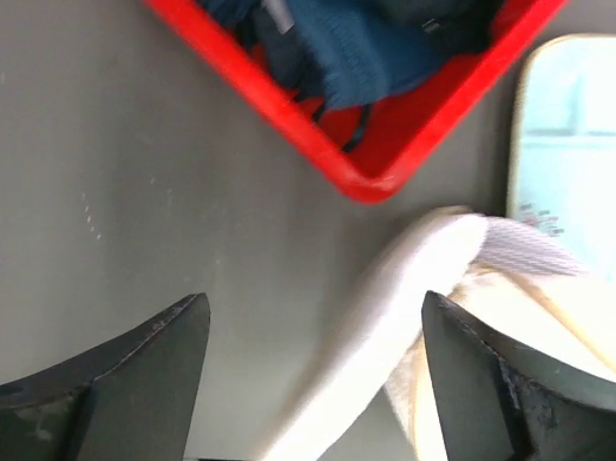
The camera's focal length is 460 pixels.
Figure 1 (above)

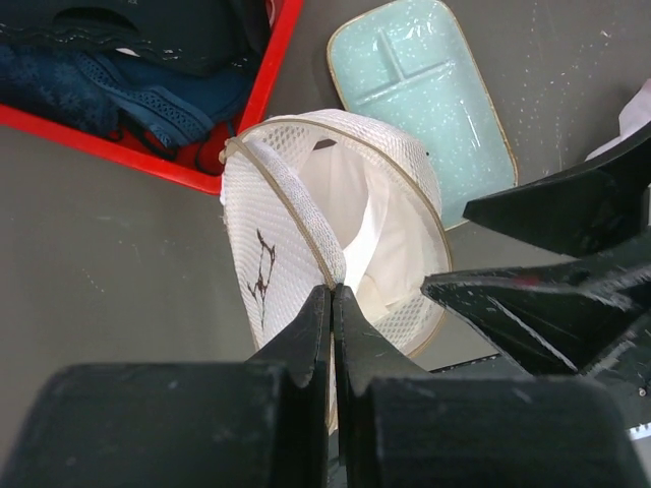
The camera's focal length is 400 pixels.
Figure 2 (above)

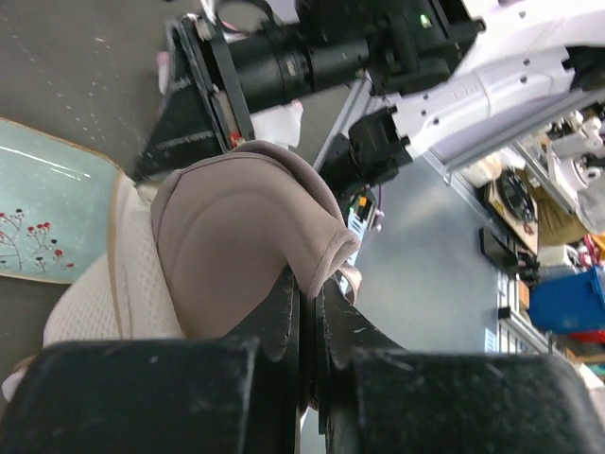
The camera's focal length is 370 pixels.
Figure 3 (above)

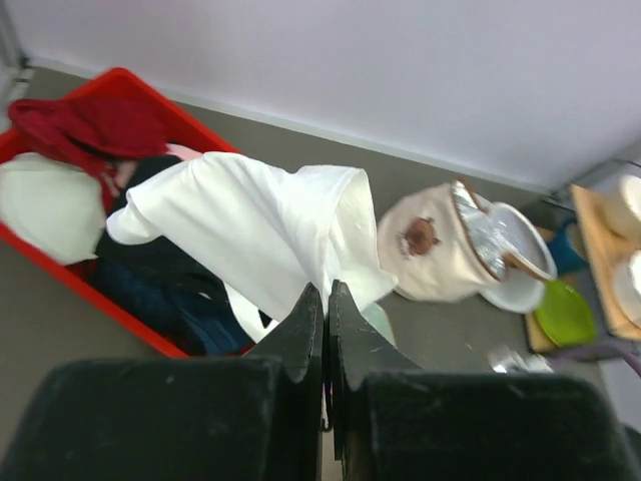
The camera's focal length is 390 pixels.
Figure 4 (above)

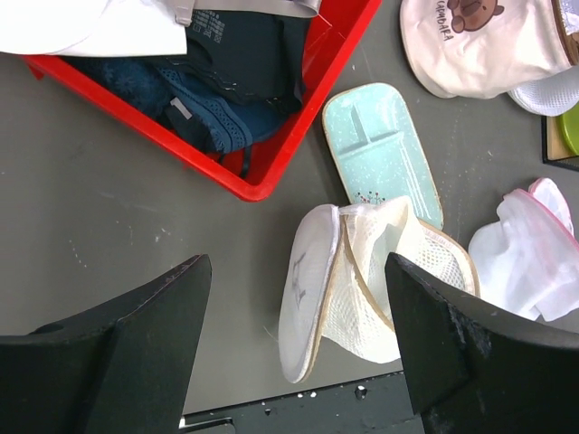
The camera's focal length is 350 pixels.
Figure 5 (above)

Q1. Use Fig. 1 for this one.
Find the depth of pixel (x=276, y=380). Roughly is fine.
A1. About 336mm.

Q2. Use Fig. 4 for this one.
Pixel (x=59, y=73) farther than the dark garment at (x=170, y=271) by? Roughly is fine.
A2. About 176mm.

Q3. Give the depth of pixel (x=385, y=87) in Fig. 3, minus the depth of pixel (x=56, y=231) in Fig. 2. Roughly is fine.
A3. -77mm.

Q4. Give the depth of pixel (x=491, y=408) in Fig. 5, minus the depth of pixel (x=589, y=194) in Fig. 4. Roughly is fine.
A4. -661mm.

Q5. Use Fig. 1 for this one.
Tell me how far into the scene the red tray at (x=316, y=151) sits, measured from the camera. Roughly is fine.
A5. About 236mm.

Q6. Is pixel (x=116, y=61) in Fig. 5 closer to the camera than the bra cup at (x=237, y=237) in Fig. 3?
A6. No.

